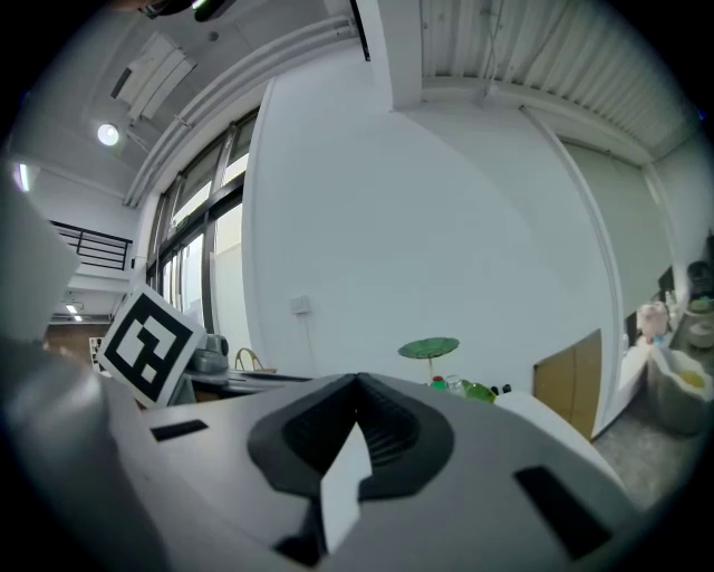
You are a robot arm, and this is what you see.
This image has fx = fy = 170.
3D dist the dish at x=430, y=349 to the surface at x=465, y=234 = 55.3 centimetres
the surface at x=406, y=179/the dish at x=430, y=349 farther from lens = the surface at x=406, y=179
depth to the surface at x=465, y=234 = 67.9 centimetres
